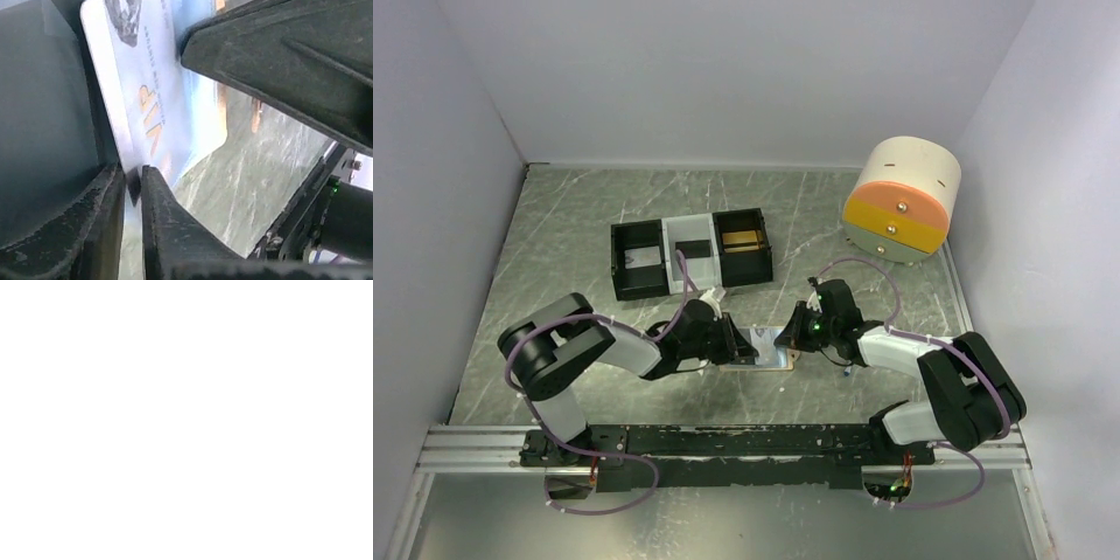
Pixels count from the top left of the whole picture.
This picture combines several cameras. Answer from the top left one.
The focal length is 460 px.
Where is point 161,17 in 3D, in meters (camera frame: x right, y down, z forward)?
(-0.009, -0.042, 0.156)

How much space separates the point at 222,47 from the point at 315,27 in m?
0.032

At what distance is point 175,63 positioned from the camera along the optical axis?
170 millimetres

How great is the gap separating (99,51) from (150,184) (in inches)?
1.61

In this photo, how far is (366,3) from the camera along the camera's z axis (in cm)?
15.3

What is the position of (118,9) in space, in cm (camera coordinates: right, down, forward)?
(-2.0, -3.9, 13.3)

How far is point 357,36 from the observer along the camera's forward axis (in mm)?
159

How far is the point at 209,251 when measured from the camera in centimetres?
8.1

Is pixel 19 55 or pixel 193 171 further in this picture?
pixel 193 171

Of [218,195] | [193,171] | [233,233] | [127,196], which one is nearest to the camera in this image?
[127,196]

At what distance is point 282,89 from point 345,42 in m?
0.026

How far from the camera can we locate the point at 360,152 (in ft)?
0.556

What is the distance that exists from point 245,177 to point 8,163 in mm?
180

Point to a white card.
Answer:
(154, 79)

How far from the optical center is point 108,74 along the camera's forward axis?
133mm

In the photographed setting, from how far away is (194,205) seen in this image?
0.752 feet

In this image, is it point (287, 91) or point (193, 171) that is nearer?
point (287, 91)

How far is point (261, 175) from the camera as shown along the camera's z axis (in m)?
0.301
